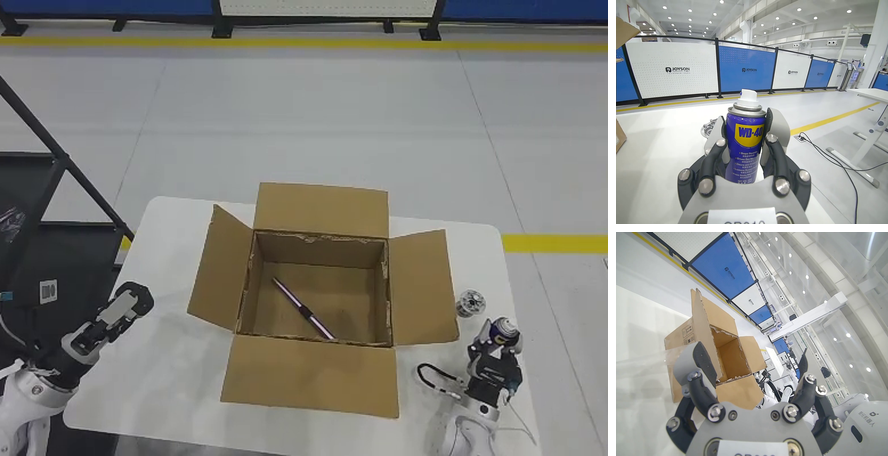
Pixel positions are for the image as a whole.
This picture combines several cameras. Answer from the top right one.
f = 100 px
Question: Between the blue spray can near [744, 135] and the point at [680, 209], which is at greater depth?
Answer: The more distant is the point at [680, 209].

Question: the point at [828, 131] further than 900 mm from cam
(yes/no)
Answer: Yes.

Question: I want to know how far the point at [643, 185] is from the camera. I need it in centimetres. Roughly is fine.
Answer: Looks like 15 cm.

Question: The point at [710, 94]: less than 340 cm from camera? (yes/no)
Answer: Yes.

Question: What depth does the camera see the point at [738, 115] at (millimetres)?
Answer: I'd estimate 96 mm.

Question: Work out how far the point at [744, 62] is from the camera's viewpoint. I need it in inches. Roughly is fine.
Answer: I'd say 91 in.

